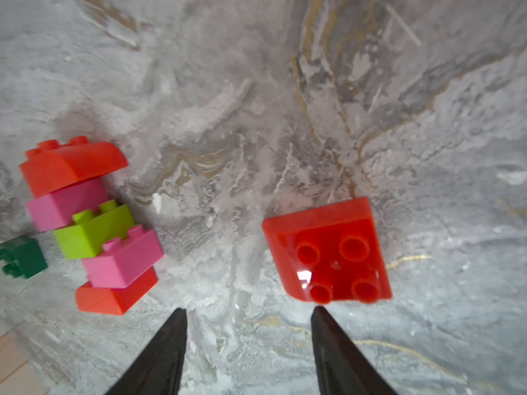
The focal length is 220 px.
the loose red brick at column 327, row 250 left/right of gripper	right
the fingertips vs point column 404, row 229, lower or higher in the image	lower
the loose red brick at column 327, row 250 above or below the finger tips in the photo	above
